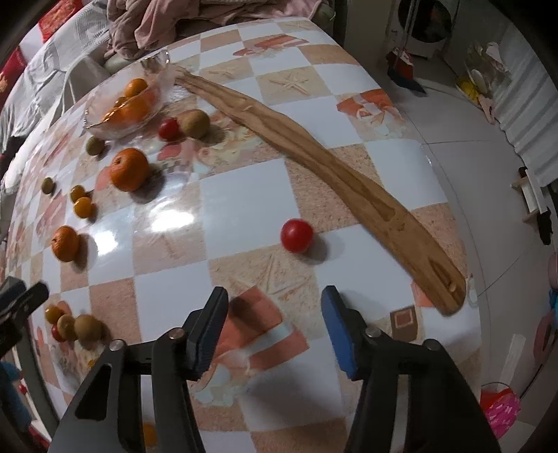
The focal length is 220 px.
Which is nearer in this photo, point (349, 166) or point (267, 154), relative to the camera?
point (349, 166)

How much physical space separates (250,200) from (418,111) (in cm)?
130.4

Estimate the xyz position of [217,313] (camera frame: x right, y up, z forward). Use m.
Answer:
(-0.026, -0.035, 0.093)

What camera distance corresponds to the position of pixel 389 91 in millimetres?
904

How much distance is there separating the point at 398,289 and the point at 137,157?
0.215 m

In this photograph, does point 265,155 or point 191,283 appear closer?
point 191,283

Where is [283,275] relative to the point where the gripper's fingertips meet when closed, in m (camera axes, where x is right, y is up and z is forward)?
(0.005, 0.014, 0.001)

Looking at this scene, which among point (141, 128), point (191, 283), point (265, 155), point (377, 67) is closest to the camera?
point (191, 283)

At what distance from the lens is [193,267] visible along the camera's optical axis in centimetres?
13.7

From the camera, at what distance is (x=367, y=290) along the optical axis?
0.122 meters

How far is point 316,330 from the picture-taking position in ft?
0.391

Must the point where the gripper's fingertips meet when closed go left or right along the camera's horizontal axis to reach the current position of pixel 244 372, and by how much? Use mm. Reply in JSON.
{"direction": "left", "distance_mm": 20}

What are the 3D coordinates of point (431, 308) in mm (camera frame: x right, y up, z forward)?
(107, -48, 111)

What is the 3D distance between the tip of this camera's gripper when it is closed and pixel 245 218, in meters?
0.055

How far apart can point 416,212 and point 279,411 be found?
165mm

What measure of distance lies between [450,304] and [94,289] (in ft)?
0.923

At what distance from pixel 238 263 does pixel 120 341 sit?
3.41 inches

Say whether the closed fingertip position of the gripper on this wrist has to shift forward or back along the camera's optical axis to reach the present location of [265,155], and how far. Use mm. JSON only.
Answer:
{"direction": "forward", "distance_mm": 25}

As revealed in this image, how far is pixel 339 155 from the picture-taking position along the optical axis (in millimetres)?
148

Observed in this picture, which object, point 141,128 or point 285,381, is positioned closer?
point 285,381

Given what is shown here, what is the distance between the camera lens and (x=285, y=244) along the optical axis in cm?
12.4

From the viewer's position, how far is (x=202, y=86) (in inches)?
7.00

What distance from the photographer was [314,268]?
13.0 centimetres

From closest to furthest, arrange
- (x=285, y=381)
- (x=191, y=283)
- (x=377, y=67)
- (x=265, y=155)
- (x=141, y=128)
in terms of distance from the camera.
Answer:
(x=285, y=381) < (x=191, y=283) < (x=265, y=155) < (x=141, y=128) < (x=377, y=67)

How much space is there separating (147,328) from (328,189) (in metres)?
0.165

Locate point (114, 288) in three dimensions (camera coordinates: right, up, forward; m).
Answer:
(-0.131, -0.042, 0.138)

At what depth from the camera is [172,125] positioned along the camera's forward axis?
0.522 feet
